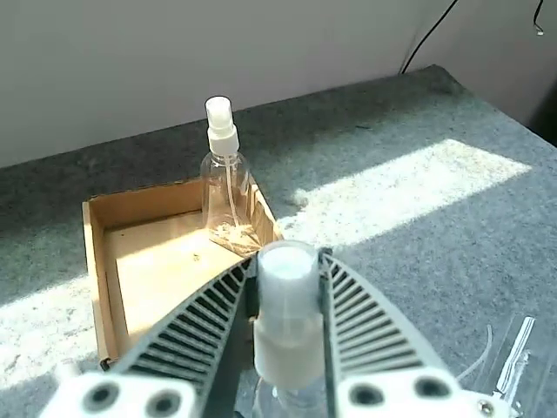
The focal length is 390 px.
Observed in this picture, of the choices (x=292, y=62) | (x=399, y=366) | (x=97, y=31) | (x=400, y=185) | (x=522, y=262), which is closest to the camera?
(x=399, y=366)

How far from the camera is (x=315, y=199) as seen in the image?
1.418 feet

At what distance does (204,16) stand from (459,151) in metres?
0.362

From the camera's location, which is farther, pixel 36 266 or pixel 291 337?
pixel 36 266

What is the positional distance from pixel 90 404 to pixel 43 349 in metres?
0.268

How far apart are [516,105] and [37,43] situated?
108.2 cm

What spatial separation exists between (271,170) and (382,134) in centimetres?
17.7

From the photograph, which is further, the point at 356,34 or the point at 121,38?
the point at 356,34

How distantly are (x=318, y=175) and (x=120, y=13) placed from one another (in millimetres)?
259

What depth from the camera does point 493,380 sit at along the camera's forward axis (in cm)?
31.9

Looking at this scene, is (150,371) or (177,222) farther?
(177,222)

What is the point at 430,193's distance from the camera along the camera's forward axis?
462mm

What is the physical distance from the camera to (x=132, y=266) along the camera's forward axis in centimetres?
34.6

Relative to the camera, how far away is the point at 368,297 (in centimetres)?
10.9

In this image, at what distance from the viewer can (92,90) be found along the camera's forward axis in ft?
1.333

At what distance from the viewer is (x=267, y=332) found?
130 mm

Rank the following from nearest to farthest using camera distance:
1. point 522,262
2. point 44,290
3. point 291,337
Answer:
point 291,337
point 44,290
point 522,262

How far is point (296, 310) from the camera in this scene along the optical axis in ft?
0.407

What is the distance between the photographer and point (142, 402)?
7.3 cm

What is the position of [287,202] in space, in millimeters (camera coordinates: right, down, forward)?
(11, -8, 425)

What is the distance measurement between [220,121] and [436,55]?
549mm

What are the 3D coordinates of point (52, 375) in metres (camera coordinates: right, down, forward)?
(-0.160, 0.118, 0.280)

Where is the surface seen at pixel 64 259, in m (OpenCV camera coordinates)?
(-0.186, 0.044, 0.345)
